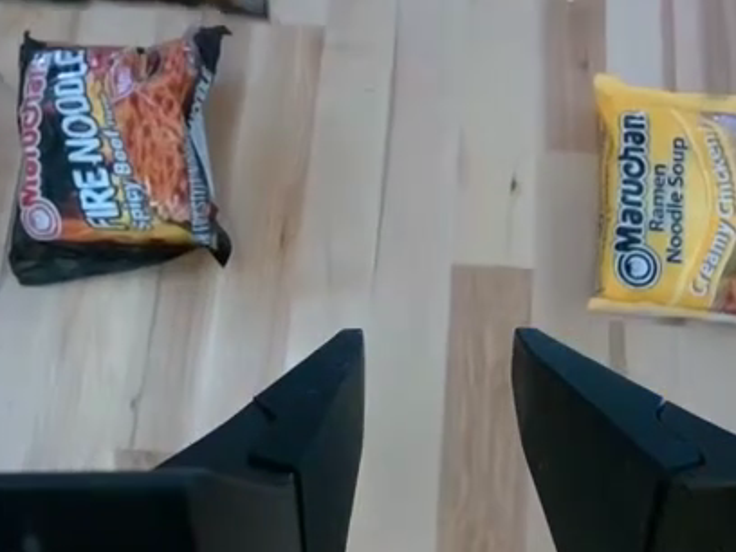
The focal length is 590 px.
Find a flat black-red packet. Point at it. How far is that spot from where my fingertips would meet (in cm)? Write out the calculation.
Where the fingertips would meet: pixel (438, 357), depth ≈ 11.0 cm
Flat black-red packet: pixel (118, 161), depth ≈ 30.2 cm
Forward = object depth − fingertip depth = 30.2 − 11.0 = 19.2 cm
Right of the fingertips ≈ -14.8 cm
Down from the fingertips ≈ -6.8 cm
Straight-line distance = √(forward² + right² + down²) = √(19.2² + (-14.8)² + (-6.8)²) = 25.2 cm
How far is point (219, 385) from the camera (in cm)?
31.8
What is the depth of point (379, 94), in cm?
36.0
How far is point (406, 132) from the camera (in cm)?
35.4
